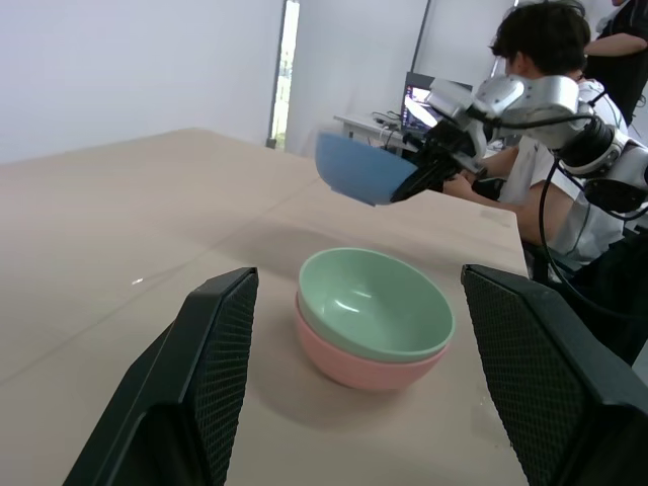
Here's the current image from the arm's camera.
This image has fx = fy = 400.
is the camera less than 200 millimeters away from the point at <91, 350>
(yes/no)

No.

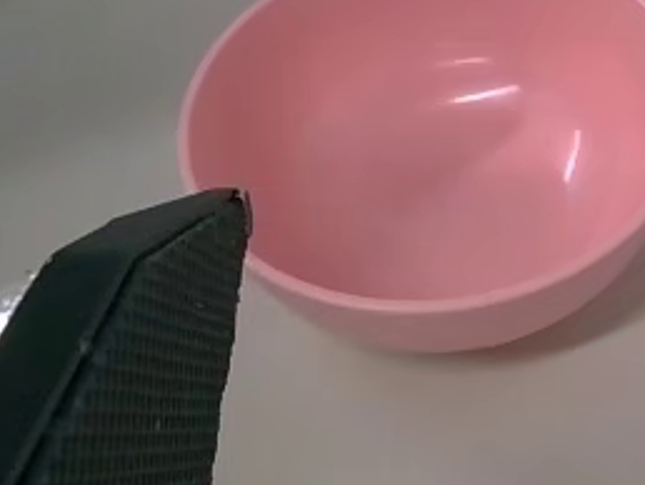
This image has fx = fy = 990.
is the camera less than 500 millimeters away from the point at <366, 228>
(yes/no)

Yes.

